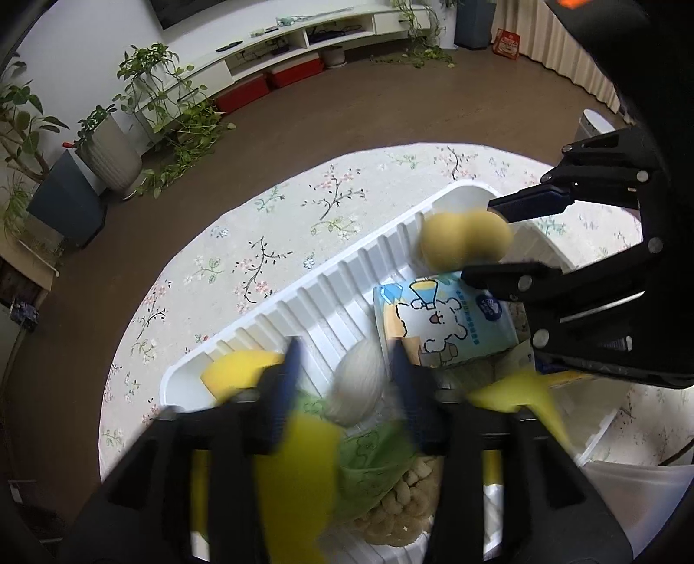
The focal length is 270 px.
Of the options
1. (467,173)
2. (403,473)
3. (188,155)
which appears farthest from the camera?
(188,155)

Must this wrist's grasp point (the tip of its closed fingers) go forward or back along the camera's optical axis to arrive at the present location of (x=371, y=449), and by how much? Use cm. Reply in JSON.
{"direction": "back", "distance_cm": 2.6}

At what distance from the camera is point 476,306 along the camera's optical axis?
5.26 inches

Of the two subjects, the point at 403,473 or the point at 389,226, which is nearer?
the point at 403,473

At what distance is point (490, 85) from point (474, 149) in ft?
5.108

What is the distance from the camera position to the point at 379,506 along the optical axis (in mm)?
92

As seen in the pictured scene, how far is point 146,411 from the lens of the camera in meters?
0.156

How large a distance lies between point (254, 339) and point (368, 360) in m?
0.072

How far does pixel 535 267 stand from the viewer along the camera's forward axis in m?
0.096

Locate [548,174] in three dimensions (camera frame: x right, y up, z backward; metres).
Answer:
(0.114, 0.058, -0.110)

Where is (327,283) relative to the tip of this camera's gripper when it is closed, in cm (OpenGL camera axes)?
(-1.0, 3.1, -3.0)

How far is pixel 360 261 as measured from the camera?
16.3cm

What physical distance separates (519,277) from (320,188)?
178 millimetres

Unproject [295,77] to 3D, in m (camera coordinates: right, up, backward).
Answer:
(-0.315, 1.264, -1.326)

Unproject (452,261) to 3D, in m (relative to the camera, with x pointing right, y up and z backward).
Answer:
(0.060, 0.009, -0.142)

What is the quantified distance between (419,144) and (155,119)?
4.577ft

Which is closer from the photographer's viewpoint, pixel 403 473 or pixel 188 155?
pixel 403 473

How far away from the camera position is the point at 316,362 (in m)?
0.160

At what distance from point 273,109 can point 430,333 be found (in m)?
1.500

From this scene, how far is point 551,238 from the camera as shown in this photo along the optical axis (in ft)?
0.561

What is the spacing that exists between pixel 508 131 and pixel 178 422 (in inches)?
53.33

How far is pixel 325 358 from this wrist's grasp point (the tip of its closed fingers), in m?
0.036

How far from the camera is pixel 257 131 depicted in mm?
1123

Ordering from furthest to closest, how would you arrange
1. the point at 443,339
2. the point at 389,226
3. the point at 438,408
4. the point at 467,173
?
the point at 467,173 > the point at 389,226 > the point at 443,339 > the point at 438,408

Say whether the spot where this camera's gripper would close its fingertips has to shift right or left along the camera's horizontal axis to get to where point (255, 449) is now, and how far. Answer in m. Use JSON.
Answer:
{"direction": "left", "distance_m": 0.025}

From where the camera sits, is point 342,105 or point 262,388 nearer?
point 262,388

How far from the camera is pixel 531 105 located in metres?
1.016
